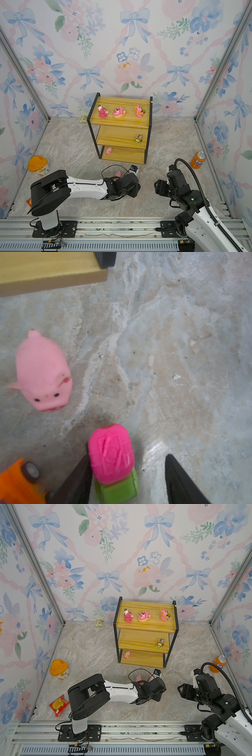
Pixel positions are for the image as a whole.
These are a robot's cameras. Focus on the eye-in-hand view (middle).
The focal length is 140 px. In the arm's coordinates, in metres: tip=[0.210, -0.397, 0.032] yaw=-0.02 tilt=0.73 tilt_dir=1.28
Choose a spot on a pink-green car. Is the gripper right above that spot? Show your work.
Pink-green car: at (111, 454)
Where the gripper would land: (127, 462)
Error right in the image ≈ -0.013 m
Error up in the image ≈ 0.008 m
Image right, in the arm's axes = (cos(yaw), sin(yaw)) = (cos(-0.02), sin(-0.02)) = (1.000, -0.020)
Image up, in the arm's axes = (-sin(yaw), cos(yaw)) = (0.020, 1.000)
Move = error right · image right + error up · image up = -0.013 · (1.000, -0.020) + 0.008 · (0.020, 1.000) = (-0.013, 0.008) m
New position = tip + move = (0.210, -0.397) + (-0.013, 0.008) = (0.197, -0.389) m
Length of the move = √((-0.013)² + 0.008²) = 0.015 m
Lined up (within 0.02 m)? 0.015 < 0.02, so yes
